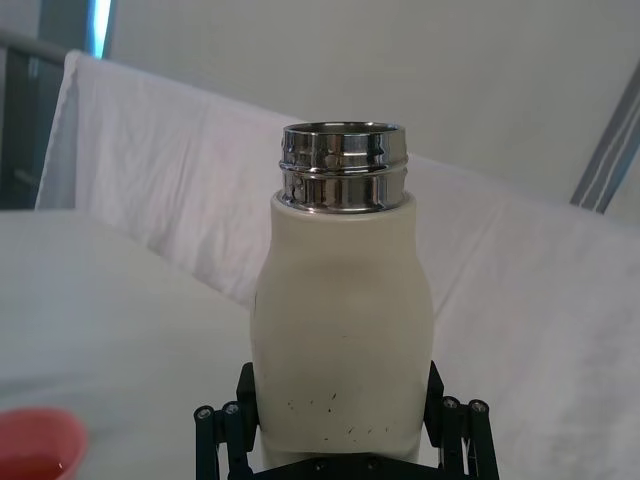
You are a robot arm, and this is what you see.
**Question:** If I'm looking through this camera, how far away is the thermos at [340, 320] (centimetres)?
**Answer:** 12.4 cm

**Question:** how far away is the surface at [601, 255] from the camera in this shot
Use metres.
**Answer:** 0.458 m

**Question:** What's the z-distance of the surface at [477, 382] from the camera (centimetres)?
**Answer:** 53.8 cm

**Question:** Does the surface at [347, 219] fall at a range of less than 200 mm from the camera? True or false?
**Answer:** True

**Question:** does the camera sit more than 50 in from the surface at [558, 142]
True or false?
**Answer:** False

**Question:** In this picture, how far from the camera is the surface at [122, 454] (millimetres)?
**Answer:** 333 mm

